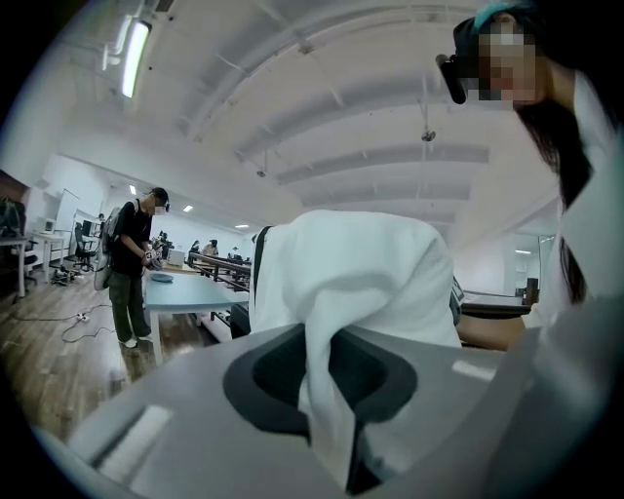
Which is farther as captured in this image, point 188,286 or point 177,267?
point 177,267

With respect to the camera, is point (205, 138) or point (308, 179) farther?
point (308, 179)

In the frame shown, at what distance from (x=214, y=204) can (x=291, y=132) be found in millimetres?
2401

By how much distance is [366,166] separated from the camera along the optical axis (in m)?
3.08

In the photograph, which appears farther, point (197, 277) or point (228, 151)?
point (228, 151)

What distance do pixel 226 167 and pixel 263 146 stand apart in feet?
3.53

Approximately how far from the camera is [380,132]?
214.7 centimetres

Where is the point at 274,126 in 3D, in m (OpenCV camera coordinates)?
(-0.753, -2.383, 2.269)

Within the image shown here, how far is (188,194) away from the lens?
2541 millimetres

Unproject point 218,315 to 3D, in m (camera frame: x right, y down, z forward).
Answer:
(-1.274, 0.865, 1.688)

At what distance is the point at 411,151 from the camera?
7.834 feet

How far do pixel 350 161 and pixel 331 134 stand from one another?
3.067ft

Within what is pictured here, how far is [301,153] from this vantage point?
3.08 m

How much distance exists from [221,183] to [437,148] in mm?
4831

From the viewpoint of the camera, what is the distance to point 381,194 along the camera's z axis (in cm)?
421.1

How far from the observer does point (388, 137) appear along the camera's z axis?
224.0 cm

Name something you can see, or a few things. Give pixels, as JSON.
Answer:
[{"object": "garment", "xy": [361, 284]}]

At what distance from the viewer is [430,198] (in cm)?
357.5
